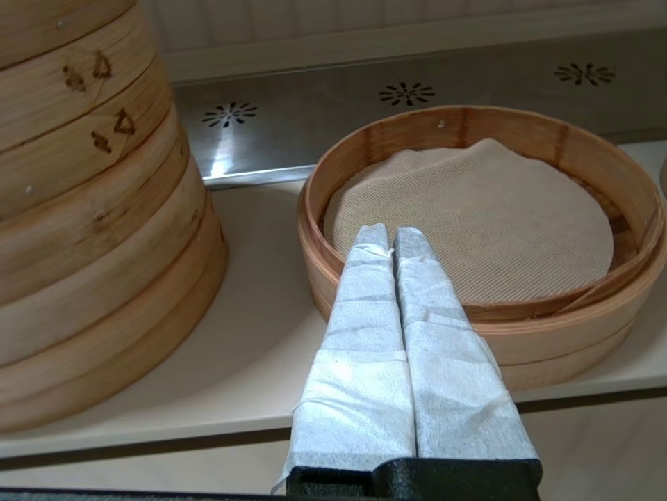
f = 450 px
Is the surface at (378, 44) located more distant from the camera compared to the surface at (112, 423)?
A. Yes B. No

A

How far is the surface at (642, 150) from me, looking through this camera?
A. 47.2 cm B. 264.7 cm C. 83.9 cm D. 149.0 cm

A

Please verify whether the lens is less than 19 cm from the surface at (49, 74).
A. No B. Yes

A

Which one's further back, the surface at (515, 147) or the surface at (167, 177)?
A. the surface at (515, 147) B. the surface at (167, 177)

A

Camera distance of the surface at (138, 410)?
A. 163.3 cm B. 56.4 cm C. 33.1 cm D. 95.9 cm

C

